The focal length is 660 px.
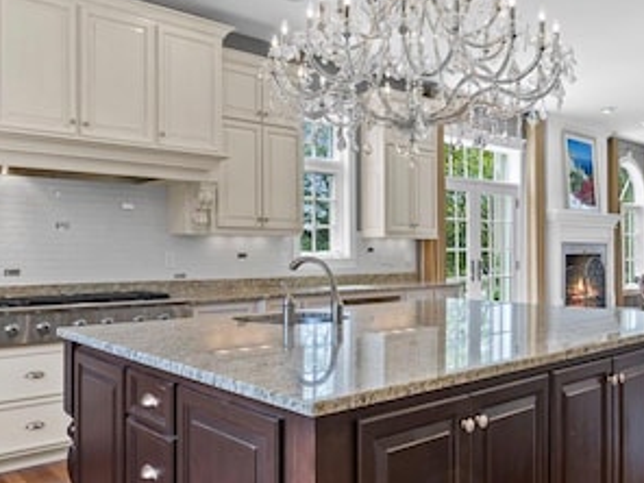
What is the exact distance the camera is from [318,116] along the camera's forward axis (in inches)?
128

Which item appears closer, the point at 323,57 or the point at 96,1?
the point at 323,57

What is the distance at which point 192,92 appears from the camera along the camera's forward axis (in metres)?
4.44

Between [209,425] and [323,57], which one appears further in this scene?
[323,57]

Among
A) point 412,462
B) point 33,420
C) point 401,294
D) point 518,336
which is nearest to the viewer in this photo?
point 412,462

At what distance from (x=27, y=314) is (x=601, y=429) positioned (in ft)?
9.66

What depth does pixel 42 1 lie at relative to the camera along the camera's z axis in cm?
382

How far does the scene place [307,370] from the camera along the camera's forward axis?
1.72 m

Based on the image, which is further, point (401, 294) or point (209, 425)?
point (401, 294)

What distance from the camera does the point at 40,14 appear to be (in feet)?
12.5

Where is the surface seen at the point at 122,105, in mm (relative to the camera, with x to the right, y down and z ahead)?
(-1217, -831, 4116)

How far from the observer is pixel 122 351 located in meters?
2.11

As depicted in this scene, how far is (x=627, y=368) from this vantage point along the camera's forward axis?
2427mm

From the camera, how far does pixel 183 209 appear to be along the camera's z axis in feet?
15.4

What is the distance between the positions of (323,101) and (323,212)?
280 centimetres

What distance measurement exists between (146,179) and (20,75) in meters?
1.02

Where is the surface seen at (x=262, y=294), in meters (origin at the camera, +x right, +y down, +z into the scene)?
(-0.43, 0.39, 4.86)

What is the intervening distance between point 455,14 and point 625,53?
393 cm

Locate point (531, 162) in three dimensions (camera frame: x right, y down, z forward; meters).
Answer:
(2.50, -0.94, 7.81)

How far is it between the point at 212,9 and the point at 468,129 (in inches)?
90.7

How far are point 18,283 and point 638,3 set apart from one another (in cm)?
453

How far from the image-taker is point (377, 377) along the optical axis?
1631 mm

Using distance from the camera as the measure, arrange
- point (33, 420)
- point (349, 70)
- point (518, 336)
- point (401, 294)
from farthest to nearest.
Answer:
point (401, 294), point (33, 420), point (349, 70), point (518, 336)
